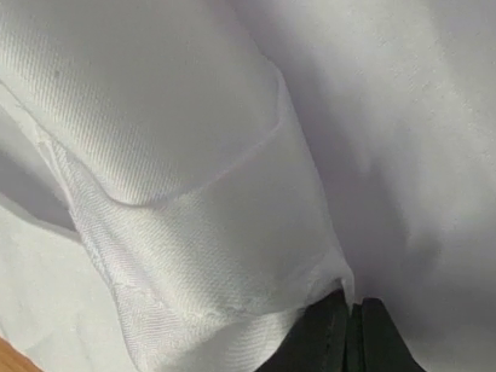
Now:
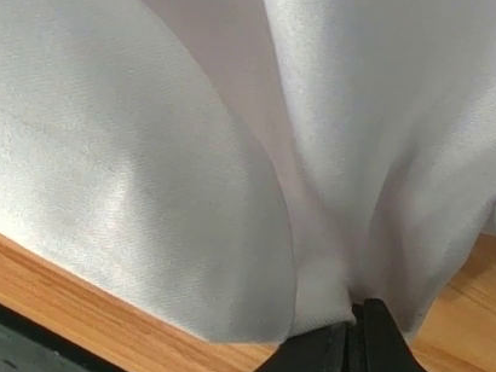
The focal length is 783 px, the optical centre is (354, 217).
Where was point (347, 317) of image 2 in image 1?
on the gripper
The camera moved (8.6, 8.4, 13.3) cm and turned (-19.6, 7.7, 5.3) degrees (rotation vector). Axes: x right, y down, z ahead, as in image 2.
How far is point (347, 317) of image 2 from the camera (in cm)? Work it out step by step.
Match in image 1: it moves with the camera, so can't triangulate
Estimated depth ≈ 12.7 cm
